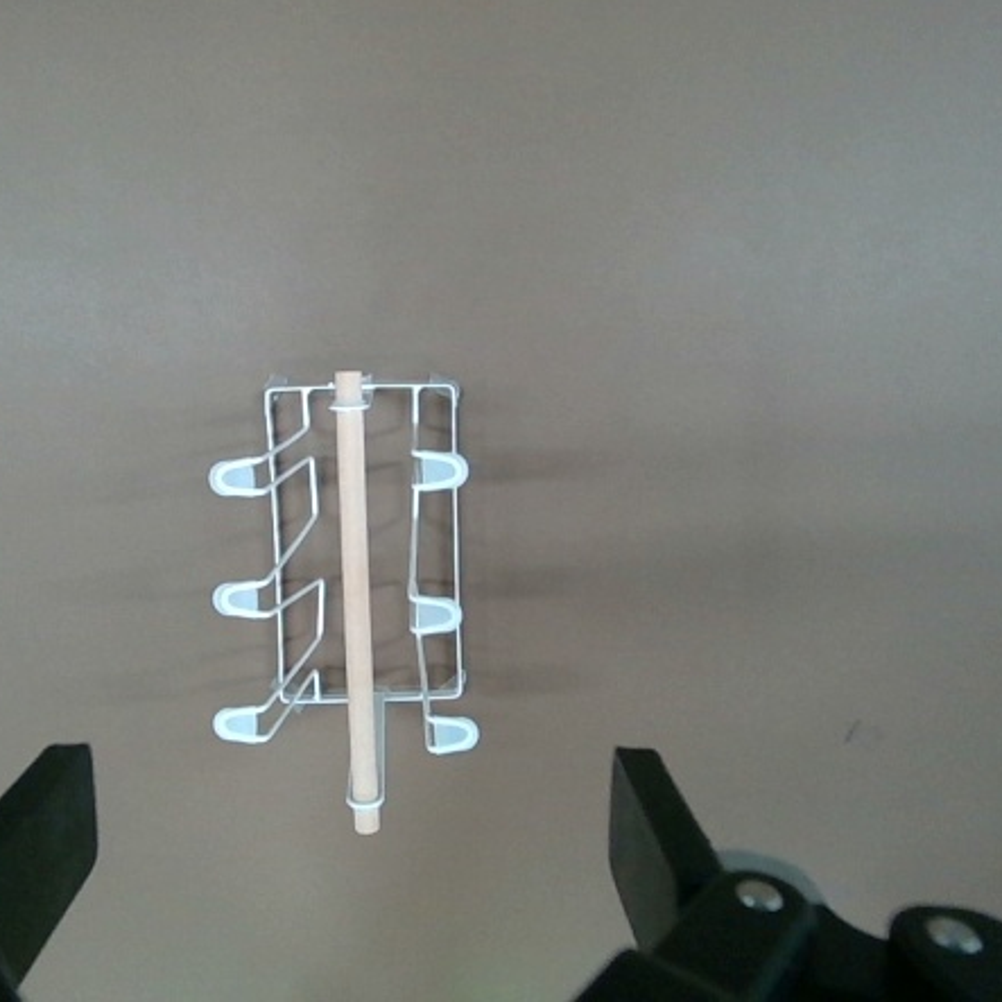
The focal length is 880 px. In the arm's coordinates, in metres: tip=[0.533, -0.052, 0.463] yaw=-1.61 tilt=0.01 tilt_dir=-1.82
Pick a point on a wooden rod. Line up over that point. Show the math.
Wooden rod: pixel (347, 381)
Where the gripper would land: (389, 498)
Error right in the image: about -0.016 m
Error up in the image: about 0.081 m
Image right, in the arm's axes = (cos(yaw), sin(yaw)) = (cos(-1.61), sin(-1.61)) = (-0.039, -0.999)
Image up, in the arm's axes = (-sin(yaw), cos(yaw)) = (0.999, -0.039)
Move = error right * image right + error up * image up = -0.016 * (-0.039, -0.999) + 0.081 * (0.999, -0.039) = (0.082, 0.013) m
New position = tip + move = (0.533, -0.052) + (0.082, 0.013) = (0.615, -0.039) m
Length of the move = sqrt(0.082^2 + 0.013^2) = 0.083 m
Lined up before moving (within 0.02 m)? 0.083 >= 0.02, so no
